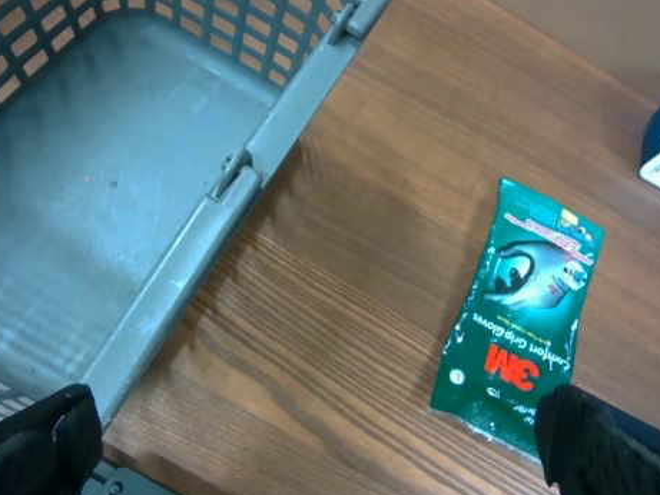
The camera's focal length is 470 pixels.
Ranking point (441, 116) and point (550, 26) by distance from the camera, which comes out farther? point (550, 26)
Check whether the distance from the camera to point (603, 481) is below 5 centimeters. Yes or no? no
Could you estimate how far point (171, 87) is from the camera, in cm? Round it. 48
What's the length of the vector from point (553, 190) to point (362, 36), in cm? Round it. 45
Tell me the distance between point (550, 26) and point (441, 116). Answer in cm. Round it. 26
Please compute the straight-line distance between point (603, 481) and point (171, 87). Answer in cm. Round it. 50
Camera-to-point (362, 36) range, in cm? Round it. 22
